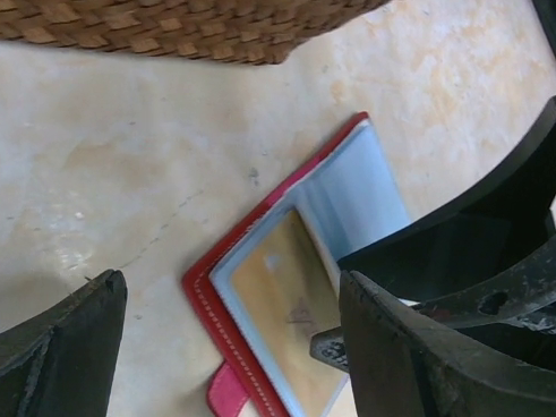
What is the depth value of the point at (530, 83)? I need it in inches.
Approx. 20.6 in.
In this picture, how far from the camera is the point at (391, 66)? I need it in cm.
Approx. 32.2 cm.
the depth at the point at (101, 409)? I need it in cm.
Approx. 11.7 cm.
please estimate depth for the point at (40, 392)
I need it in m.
Approx. 0.079 m.
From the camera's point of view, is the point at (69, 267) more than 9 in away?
No.
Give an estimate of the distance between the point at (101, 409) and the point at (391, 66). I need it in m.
Approx. 0.275 m.
